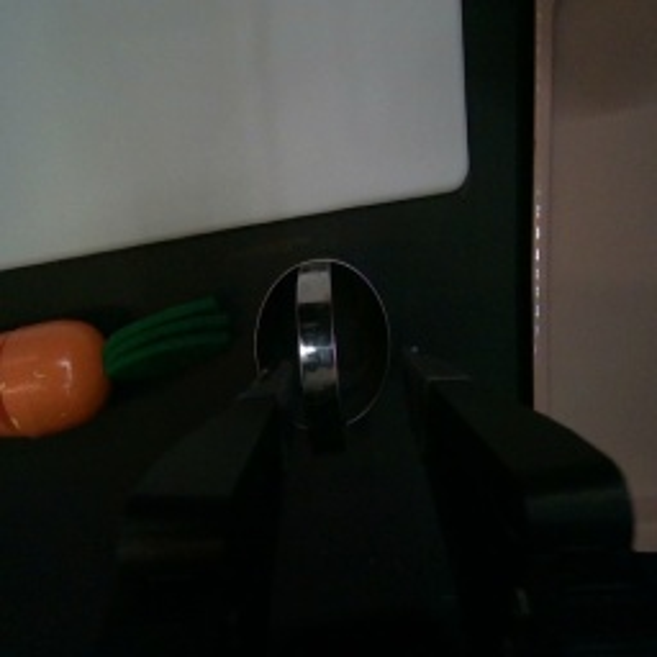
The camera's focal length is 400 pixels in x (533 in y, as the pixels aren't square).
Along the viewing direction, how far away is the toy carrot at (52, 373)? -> Roughly 0.169 m.
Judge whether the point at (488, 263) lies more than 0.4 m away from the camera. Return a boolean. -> false
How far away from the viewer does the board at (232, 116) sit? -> Estimated at 0.186 m.
